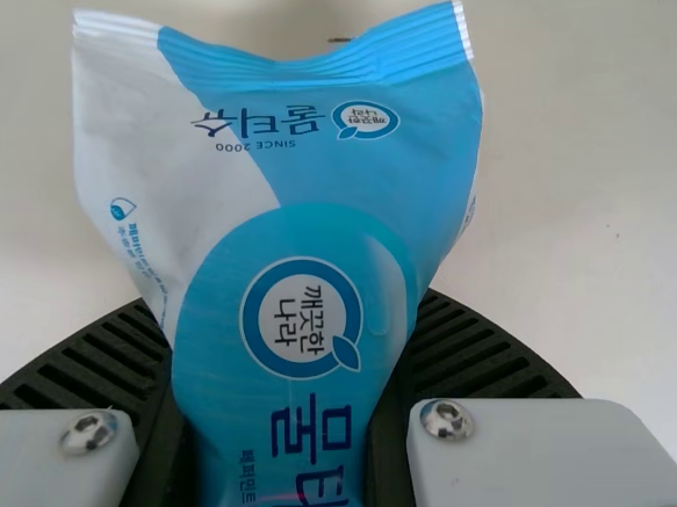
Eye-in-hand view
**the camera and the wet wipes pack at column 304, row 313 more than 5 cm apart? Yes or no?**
yes

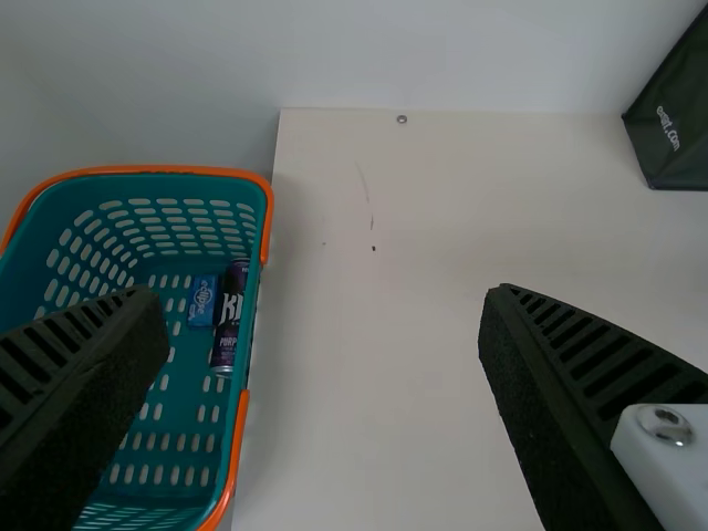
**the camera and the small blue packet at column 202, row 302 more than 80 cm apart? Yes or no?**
no

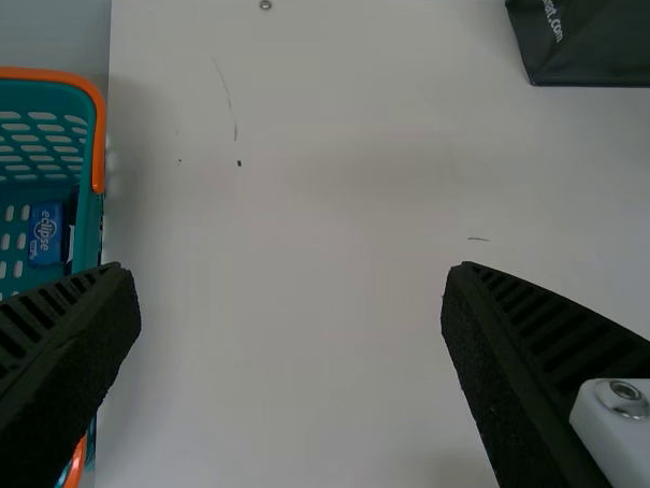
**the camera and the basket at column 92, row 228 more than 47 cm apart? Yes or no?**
no

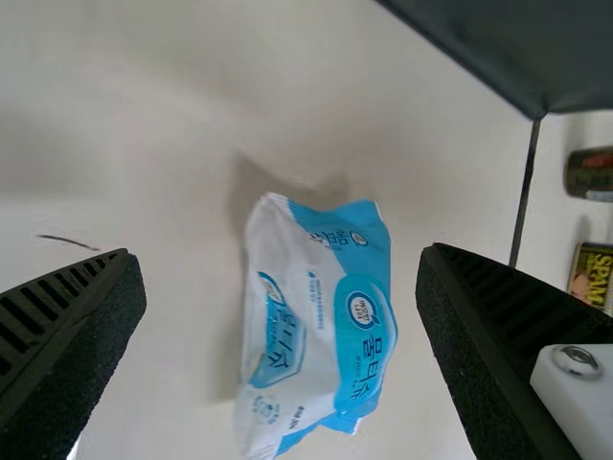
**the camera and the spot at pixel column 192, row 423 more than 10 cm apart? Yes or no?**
yes

